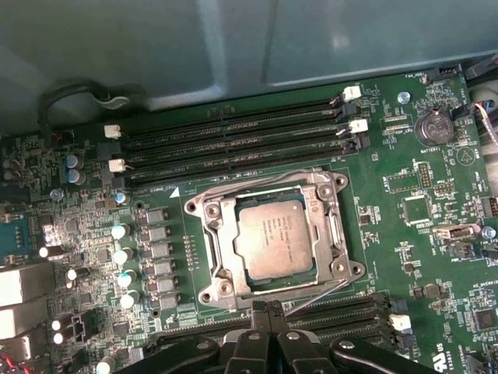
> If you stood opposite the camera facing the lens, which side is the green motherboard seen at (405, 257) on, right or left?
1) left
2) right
1
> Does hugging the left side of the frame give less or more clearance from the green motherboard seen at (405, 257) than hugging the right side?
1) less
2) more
2
